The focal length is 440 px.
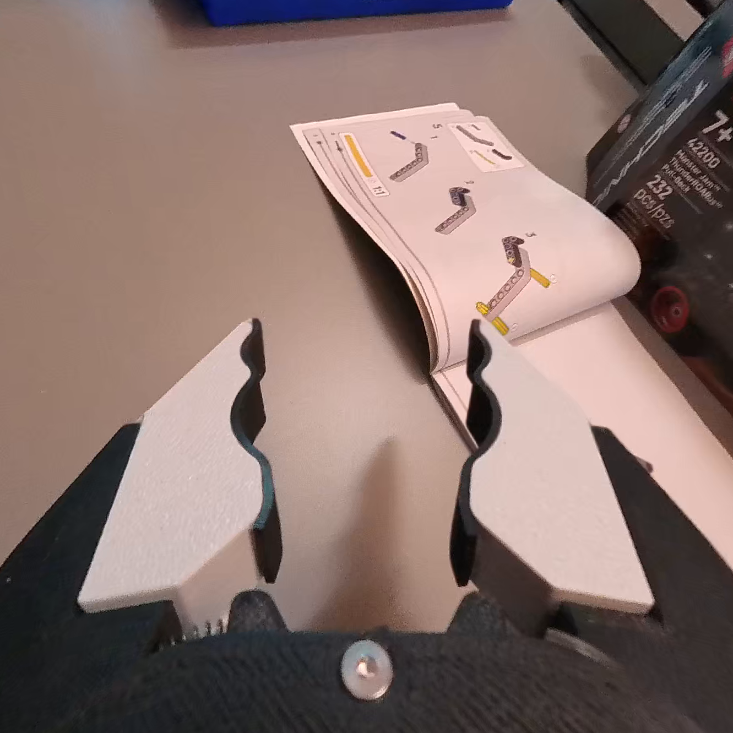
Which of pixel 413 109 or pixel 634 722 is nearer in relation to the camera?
pixel 634 722

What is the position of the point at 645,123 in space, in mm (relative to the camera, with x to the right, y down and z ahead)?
(162, -141, 255)

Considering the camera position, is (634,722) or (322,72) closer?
(634,722)

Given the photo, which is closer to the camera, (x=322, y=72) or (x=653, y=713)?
(x=653, y=713)

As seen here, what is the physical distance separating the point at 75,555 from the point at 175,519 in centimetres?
1.4

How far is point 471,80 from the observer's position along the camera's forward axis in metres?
0.33

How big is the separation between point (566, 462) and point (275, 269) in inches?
7.18

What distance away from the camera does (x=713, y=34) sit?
0.22 meters

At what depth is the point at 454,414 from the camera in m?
0.21

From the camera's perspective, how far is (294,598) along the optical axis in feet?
0.56

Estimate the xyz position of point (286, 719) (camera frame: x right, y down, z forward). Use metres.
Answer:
(-0.008, 0.036, 0.046)

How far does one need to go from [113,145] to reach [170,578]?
0.844 ft

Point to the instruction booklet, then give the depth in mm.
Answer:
(484, 228), 233 mm

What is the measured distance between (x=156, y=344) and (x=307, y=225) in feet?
0.34

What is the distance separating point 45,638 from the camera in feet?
0.18

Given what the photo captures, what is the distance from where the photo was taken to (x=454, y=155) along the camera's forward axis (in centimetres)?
28.5

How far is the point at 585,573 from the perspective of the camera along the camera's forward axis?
64 mm

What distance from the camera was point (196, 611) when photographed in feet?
0.21
